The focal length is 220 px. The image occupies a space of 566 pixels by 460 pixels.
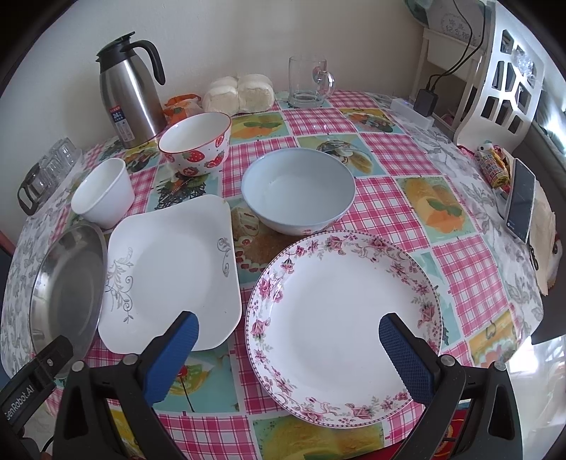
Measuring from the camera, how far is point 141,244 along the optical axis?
22.7 cm

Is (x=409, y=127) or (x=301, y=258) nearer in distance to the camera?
(x=301, y=258)

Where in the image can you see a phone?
(520,202)

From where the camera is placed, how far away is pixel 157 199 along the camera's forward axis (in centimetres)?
27.9

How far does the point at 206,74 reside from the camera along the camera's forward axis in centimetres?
40.6

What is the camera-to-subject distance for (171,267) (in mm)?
217

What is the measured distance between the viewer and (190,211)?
0.763 ft

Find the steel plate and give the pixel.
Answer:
(67, 283)

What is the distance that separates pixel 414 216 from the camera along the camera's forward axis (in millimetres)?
255

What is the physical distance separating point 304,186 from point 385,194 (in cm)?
12.1

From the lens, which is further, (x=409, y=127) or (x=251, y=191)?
(x=409, y=127)

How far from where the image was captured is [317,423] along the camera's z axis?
12.5 cm

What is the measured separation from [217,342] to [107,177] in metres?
0.344

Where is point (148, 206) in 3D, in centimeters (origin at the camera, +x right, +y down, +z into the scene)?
(-20.9, -6.5, 27.4)

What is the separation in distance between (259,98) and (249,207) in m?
0.321

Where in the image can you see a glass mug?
(310,81)

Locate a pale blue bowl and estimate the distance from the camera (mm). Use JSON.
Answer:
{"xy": [299, 189], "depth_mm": 242}

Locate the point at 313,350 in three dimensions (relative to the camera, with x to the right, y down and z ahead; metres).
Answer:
(0.024, 0.090, 0.178)

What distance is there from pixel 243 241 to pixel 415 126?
48.1 centimetres

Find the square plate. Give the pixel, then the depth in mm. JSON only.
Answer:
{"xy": [170, 269], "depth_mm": 216}

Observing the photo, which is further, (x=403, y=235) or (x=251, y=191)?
(x=403, y=235)

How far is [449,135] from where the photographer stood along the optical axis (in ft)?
1.293

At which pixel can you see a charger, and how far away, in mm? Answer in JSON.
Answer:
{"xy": [425, 101], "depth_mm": 343}
